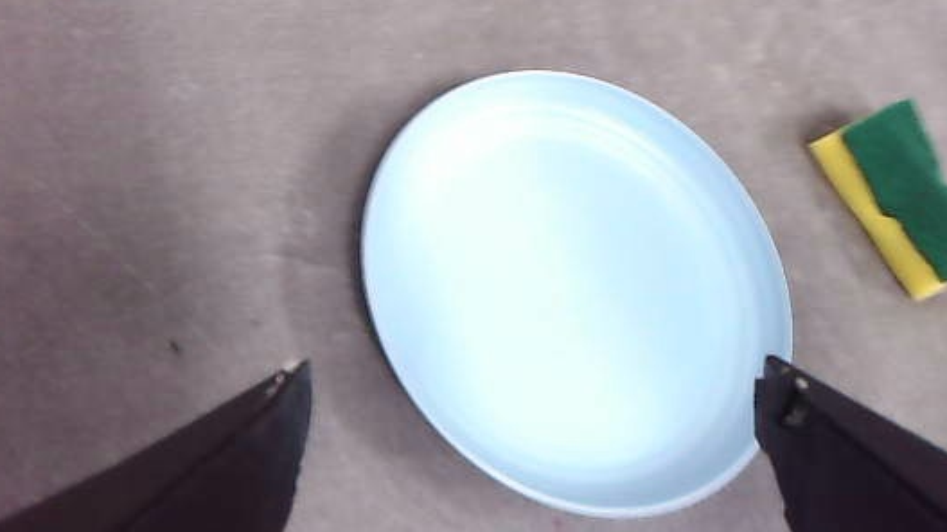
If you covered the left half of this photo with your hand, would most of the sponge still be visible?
yes

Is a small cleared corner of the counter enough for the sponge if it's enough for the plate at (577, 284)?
yes

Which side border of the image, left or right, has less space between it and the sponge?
right

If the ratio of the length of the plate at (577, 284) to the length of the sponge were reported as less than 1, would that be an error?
yes

